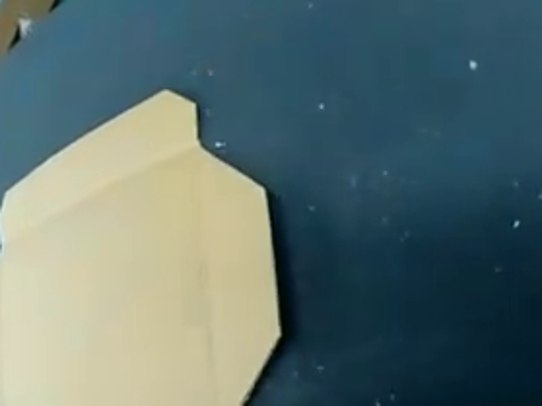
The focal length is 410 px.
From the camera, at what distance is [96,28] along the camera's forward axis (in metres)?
0.298

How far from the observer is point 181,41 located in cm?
23.3

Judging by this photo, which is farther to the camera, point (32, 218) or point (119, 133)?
point (32, 218)

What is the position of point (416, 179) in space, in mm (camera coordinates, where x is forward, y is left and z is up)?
(144, -53, 11)

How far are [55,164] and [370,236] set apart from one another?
0.215 metres

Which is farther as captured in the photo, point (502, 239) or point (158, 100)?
point (158, 100)

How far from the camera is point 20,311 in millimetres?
229

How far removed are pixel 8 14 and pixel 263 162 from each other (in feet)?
5.949

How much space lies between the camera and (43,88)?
308 mm

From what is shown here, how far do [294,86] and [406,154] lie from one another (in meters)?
0.062

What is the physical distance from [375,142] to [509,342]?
88mm

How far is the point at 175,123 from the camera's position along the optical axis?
0.676 feet

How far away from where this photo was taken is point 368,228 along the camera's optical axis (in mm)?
146

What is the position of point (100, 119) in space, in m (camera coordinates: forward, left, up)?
(0.245, 0.107, 0.060)

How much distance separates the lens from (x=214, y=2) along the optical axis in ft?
0.766

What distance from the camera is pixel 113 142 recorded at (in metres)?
0.227

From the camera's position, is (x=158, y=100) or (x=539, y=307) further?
(x=158, y=100)

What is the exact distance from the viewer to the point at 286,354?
14.3 cm

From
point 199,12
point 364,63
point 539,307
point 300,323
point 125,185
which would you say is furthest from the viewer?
point 199,12

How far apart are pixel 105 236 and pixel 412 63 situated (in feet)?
0.565

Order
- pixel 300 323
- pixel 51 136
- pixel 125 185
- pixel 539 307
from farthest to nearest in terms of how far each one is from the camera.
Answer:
1. pixel 51 136
2. pixel 125 185
3. pixel 300 323
4. pixel 539 307

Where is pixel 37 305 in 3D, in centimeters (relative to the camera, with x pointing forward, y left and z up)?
(22.0, 14.6, -5.7)

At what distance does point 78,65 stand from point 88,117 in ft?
0.231
